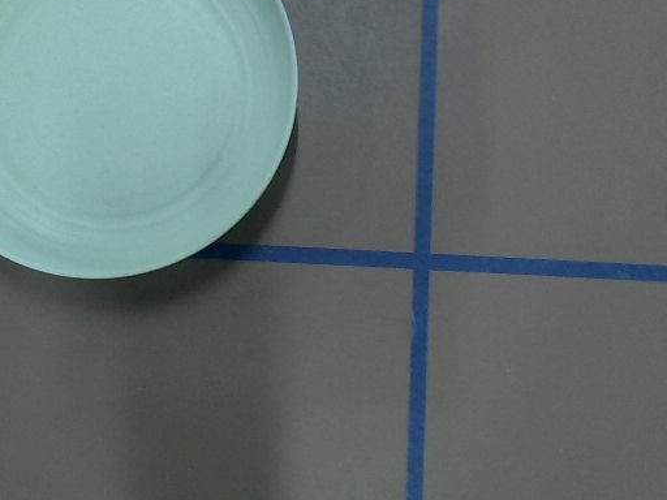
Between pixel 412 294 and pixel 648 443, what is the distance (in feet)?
0.557

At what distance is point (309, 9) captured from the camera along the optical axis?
38.3cm

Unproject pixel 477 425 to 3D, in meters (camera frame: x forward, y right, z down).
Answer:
(0.366, 0.088, 0.107)

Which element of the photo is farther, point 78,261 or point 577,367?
point 577,367

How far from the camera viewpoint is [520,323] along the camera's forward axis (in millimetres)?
372

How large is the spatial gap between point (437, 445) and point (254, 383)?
0.387ft

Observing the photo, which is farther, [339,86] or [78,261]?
[339,86]

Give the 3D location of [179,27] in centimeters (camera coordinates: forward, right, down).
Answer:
(37.4, -9.5, -13.7)

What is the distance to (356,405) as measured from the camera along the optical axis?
366mm

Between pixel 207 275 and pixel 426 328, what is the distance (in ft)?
0.456

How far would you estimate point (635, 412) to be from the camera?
1.206ft

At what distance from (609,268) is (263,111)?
0.768ft

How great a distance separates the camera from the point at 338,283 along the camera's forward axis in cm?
37.1

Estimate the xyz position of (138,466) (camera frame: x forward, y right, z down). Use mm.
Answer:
(362, -119, 133)

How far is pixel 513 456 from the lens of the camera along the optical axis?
0.365 metres

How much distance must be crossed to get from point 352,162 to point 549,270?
5.48 inches

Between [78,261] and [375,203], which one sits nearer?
[78,261]

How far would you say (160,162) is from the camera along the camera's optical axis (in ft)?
1.203

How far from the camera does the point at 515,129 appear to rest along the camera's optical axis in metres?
0.381

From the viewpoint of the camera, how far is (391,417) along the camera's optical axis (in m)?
0.366

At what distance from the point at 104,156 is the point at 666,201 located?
34.8 centimetres
